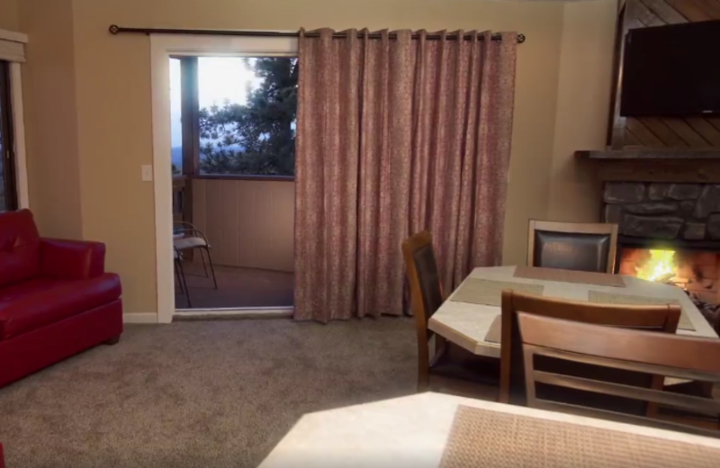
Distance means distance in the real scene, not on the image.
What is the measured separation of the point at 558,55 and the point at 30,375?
13.1ft

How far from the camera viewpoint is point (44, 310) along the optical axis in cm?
317

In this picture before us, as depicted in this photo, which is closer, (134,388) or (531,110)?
(134,388)

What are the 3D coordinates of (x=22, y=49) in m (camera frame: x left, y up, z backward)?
(2.28, 1.24, -3.92)

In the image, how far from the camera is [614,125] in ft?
13.3

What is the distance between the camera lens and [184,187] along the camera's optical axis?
6.05 metres

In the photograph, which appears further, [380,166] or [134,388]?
[380,166]

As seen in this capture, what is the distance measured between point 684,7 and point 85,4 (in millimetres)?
3967

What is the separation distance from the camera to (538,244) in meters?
3.06

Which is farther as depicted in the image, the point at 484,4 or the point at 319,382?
the point at 484,4

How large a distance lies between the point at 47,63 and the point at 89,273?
59.6 inches

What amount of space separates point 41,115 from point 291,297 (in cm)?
234

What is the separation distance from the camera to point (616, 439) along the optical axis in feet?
3.30

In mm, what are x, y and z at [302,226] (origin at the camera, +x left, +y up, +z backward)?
(408, 55, -4152)

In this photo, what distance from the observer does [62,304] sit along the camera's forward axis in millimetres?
3289

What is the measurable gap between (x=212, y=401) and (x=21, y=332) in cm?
109

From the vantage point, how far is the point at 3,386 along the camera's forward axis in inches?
118

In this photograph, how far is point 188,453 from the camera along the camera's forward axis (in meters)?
2.43

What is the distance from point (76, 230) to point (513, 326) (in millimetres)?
3484

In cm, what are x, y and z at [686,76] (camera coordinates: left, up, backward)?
(-213, 103, -380)

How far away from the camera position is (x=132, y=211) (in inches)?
162
